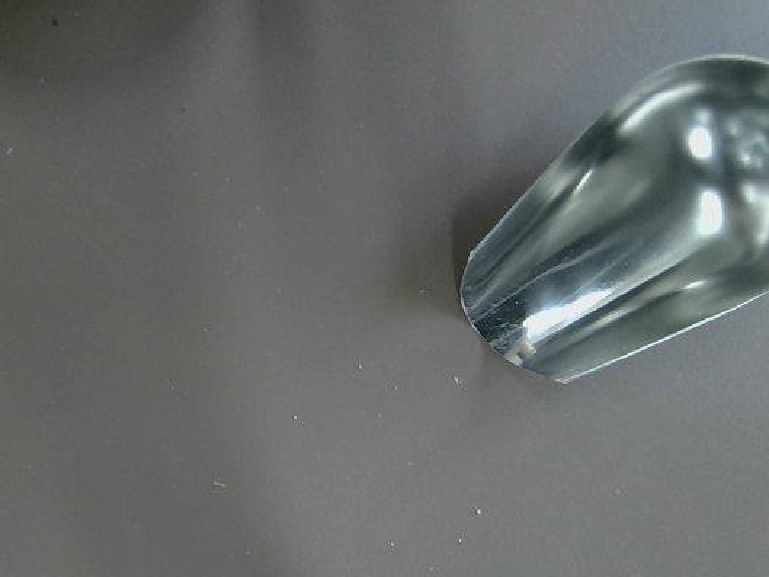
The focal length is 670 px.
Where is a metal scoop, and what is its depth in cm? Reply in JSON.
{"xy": [624, 276], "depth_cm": 28.1}
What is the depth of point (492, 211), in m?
0.30
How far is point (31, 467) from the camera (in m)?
0.31
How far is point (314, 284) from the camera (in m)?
0.30
